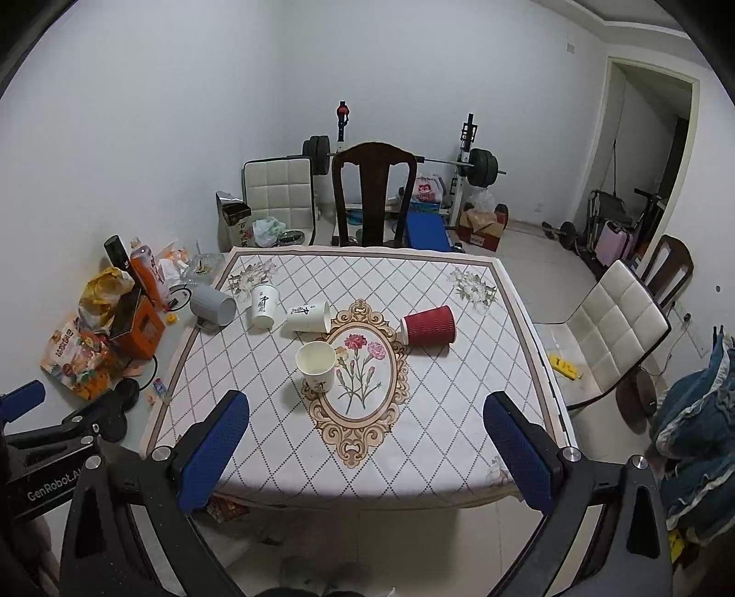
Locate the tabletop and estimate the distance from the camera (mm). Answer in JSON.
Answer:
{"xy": [459, 441], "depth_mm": 478}

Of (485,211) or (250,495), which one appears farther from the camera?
(485,211)

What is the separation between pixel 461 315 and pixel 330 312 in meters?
0.334

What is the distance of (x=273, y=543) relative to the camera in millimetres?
800

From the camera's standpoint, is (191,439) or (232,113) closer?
(191,439)

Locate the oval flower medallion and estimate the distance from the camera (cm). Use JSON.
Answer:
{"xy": [362, 381], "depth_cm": 56.7}

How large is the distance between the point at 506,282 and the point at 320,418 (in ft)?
2.211

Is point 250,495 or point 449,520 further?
point 449,520

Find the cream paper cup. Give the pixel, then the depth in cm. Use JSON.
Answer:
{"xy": [316, 366], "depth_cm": 51.9}

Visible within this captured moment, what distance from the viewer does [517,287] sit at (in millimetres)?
1954

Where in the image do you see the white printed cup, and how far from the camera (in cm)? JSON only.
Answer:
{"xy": [308, 316], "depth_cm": 61.0}

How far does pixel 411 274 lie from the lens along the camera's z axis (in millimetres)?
811

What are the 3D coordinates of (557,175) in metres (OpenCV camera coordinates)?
(1.960, -1.398, 2.140)

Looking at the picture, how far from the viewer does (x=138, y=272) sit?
1.911ft

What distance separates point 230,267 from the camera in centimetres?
82.3

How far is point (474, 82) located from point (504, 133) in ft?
1.780

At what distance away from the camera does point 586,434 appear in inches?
43.33

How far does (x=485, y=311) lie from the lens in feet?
2.354

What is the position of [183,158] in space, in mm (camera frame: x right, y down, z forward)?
(-714, -605, 819)

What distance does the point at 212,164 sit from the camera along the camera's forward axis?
1.052 metres

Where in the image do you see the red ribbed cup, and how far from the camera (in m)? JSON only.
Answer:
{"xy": [428, 326], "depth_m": 0.590}

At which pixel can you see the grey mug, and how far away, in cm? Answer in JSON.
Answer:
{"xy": [212, 305], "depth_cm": 60.6}

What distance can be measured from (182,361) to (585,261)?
3.330 metres
